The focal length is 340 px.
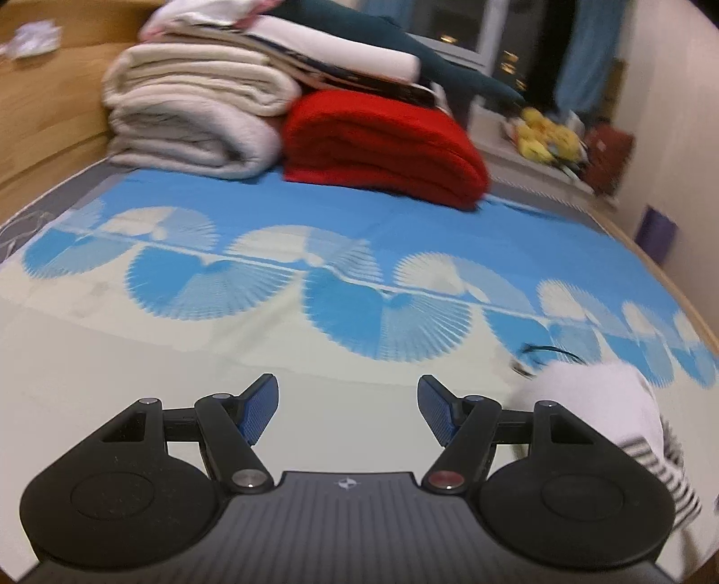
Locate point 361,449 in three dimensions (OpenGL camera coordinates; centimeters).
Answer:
(0.9, -15.4, -32.1)

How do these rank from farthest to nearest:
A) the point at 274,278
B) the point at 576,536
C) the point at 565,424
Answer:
the point at 274,278
the point at 565,424
the point at 576,536

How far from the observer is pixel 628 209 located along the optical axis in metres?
1.227

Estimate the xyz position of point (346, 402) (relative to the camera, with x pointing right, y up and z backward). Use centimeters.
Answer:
(-0.7, -11.5, -36.4)

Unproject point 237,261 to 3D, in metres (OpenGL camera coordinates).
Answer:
(-0.192, 0.063, -0.536)

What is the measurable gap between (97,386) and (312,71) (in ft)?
2.910

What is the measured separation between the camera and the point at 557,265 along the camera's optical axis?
0.777 metres

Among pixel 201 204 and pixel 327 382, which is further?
pixel 201 204

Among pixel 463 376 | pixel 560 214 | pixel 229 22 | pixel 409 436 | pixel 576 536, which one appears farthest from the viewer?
pixel 560 214

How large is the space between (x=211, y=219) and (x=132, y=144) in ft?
1.612

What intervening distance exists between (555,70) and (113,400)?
2.611m

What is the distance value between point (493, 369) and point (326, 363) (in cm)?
23.6

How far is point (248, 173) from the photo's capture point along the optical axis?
80.2 cm

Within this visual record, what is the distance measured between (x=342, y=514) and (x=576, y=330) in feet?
2.227

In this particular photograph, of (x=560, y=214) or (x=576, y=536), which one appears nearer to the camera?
(x=576, y=536)

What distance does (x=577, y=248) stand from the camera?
921mm

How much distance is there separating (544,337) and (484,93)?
30.51 inches

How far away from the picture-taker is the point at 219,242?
573 mm

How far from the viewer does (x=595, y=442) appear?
64 mm

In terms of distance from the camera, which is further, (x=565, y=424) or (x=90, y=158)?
(x=90, y=158)

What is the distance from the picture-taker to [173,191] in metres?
0.712

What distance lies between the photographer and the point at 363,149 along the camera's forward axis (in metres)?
0.814

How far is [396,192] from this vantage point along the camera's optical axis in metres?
0.927
